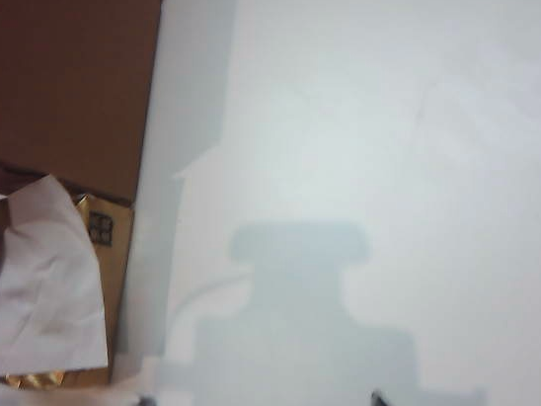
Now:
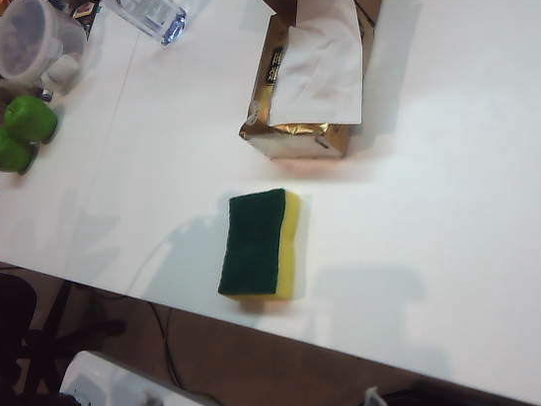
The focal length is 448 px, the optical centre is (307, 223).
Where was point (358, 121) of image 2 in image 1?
[104, 363]
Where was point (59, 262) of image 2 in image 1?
out of view
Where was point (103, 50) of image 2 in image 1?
out of view
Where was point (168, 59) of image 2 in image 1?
out of view
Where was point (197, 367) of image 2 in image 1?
out of view
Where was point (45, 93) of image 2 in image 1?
out of view
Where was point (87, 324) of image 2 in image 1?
out of view
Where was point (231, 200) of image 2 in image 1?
out of view
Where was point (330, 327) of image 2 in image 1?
out of view
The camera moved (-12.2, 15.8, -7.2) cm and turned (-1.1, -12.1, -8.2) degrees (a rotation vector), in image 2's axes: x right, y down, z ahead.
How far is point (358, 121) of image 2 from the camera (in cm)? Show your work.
In image 1: (104, 363)
Lens distortion: small
Corrected for the turn = (104, 363) rotated by (1.1, 12.1, 8.2) degrees = (194, 322)
Parallax in y = 322 - 121 = 201 px
Pixels from centre = 322 - 223 = 99 px
Depth = (focal length · move down - pixels from centre · move ahead) / parallax = (448 · 15.8 - 99 · (-7.2)) / 201 = (7078.4 - (-712.8)) / 201 = 7791.2 / 201 = 38.8 cm
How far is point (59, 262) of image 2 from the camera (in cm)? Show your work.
In image 1: out of view, so can't triangulate
Depth by eye ≈ 69.6 cm
